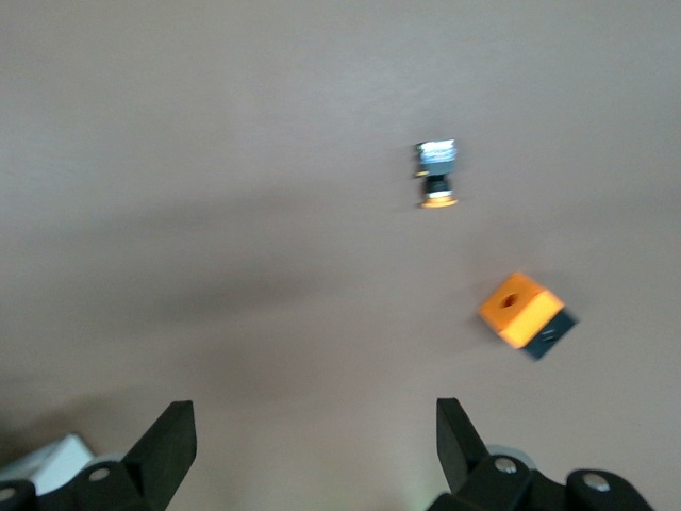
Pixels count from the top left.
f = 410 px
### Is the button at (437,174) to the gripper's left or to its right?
Right

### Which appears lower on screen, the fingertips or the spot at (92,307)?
The fingertips

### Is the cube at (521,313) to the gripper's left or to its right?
Right

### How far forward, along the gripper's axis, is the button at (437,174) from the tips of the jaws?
32.6 cm

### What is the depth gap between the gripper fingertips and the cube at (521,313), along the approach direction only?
31.1 cm

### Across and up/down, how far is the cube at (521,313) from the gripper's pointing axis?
22.3 cm right and 4.3 cm down

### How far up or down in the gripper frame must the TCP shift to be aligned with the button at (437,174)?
11.9 cm up

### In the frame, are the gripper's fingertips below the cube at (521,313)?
Yes

